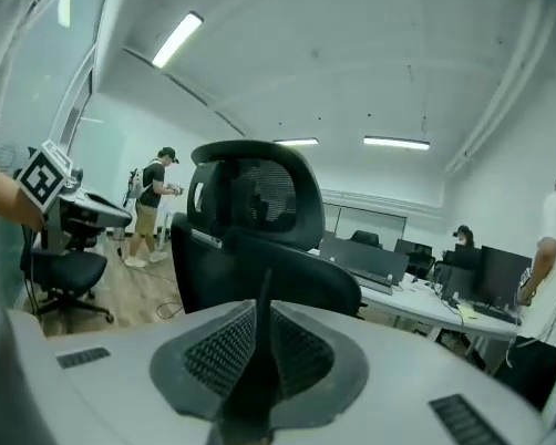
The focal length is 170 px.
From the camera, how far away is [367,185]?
4.020m

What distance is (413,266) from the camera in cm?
270.4

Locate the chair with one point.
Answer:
(249, 231)

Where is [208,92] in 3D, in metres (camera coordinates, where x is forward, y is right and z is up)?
(2.983, -1.514, 2.958)

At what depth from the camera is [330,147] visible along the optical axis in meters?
4.416

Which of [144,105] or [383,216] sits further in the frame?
[383,216]

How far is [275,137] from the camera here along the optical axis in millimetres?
4743

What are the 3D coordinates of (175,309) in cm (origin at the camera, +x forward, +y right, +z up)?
(128.0, -92.4, -81.5)

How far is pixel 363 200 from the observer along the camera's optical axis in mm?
4089

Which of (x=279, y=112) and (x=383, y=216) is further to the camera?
(x=383, y=216)

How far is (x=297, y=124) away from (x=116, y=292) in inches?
181.96

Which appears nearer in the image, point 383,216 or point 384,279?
point 384,279

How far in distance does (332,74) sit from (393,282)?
2969 millimetres

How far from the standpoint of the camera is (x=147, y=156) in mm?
2593

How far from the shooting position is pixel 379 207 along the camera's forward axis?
3.928 metres

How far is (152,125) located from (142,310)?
10.985 feet

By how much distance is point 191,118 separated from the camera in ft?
10.397

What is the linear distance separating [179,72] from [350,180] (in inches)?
186.77
